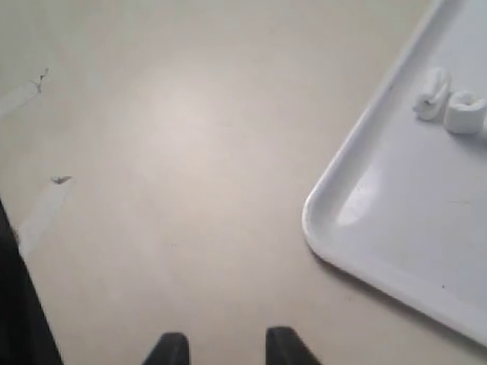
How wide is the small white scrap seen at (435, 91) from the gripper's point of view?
1.7 centimetres
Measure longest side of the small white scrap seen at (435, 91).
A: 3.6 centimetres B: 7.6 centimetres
A
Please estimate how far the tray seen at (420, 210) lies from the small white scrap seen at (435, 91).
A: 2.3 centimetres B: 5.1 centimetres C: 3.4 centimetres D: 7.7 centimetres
D
